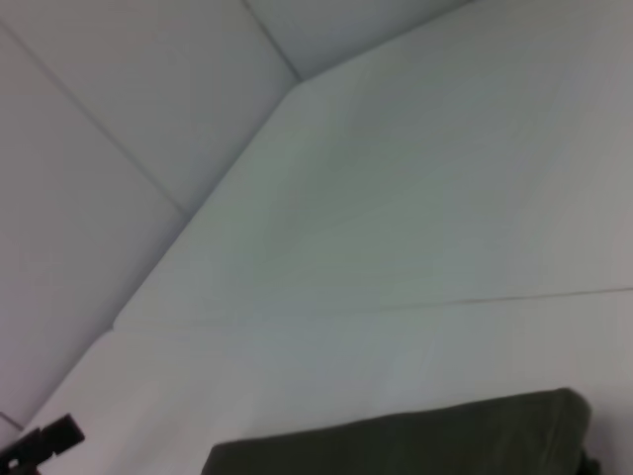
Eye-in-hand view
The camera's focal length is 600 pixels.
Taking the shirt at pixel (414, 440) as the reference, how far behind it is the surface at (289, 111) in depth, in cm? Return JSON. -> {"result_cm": 67.9}
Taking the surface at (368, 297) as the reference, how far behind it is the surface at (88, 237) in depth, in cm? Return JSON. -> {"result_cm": 34.5}
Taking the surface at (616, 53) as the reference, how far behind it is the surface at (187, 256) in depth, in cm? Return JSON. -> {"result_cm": 29.1}
